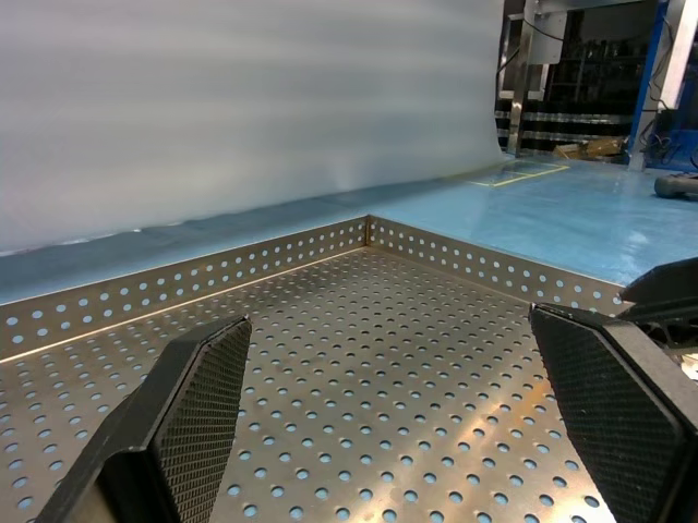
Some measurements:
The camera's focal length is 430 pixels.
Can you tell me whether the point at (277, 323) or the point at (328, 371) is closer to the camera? The point at (328, 371).
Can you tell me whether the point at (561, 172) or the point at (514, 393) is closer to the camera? The point at (514, 393).
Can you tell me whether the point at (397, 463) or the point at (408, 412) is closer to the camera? The point at (397, 463).
